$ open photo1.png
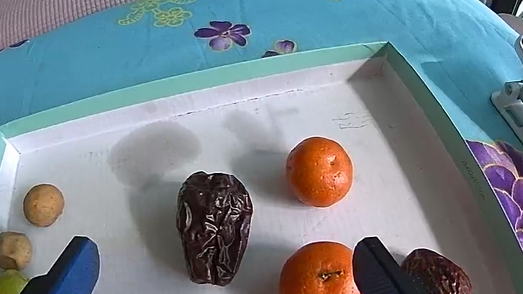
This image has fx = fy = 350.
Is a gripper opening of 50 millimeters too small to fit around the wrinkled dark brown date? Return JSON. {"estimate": false}
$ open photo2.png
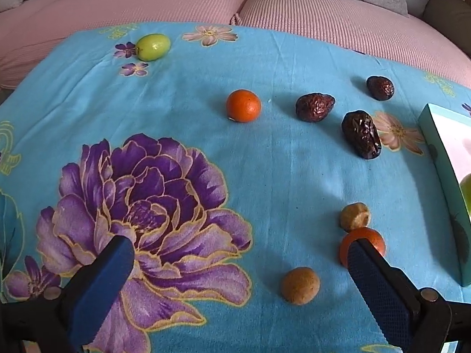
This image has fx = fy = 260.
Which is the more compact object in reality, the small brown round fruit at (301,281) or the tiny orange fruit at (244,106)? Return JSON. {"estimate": "small brown round fruit"}
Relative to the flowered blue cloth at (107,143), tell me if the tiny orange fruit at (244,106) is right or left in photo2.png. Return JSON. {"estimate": "right"}
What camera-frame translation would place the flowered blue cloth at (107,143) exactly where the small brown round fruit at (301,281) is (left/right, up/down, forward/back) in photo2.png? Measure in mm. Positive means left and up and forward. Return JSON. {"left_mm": -166, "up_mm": -93, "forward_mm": -80}
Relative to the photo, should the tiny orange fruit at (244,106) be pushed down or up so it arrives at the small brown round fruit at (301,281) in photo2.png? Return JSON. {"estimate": "down"}
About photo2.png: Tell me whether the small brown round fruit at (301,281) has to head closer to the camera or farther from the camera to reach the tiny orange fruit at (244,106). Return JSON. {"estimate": "farther"}
